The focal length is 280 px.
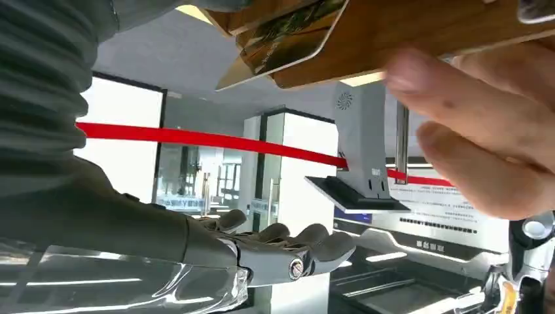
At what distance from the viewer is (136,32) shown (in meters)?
1.99
